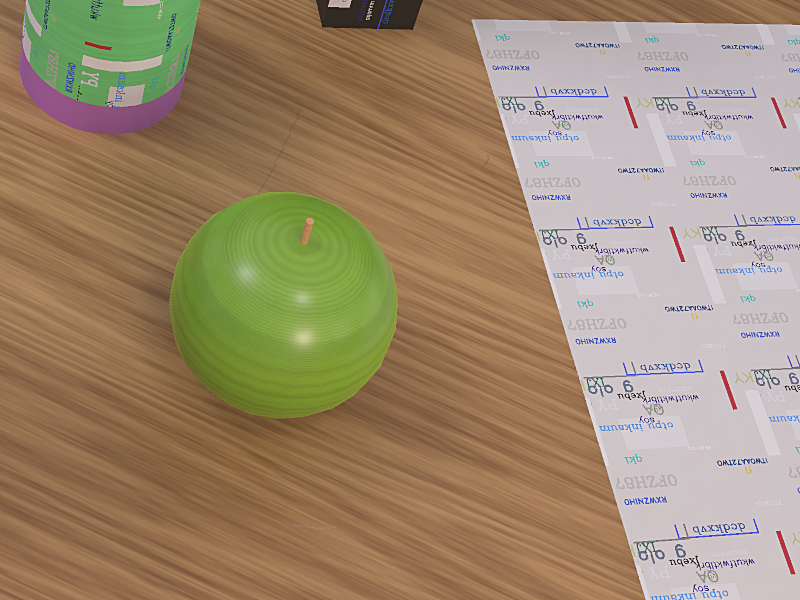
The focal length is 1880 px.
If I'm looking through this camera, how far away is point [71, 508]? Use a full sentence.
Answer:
The distance from the camera to point [71, 508] is 58.4cm.
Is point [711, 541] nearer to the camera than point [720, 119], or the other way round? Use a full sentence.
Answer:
Looking at point [720, 119] and point [711, 541], what sits nearer the lens is point [711, 541].
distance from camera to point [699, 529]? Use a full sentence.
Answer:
The z-distance from the camera to point [699, 529] is 63.4cm.
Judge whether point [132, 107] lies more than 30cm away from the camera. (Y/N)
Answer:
Y
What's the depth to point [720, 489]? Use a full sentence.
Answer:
In camera coordinates, point [720, 489] has a depth of 64.6cm.
